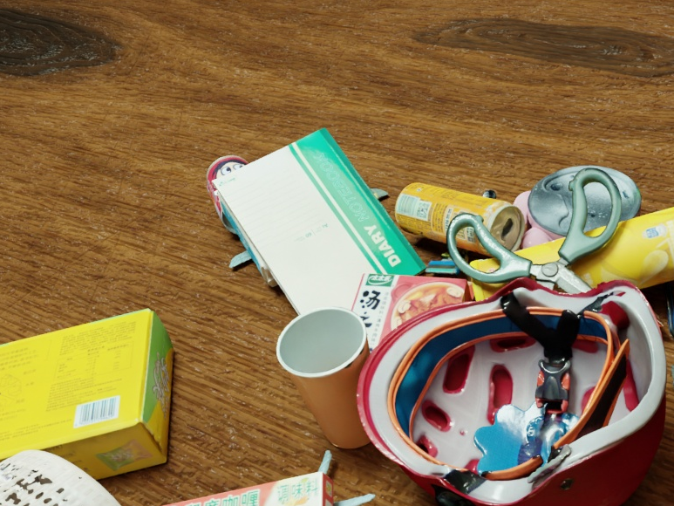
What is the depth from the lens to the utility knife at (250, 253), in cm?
97.5
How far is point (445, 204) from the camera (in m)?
0.828
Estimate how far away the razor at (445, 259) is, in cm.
90.0
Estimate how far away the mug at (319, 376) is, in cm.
71.6
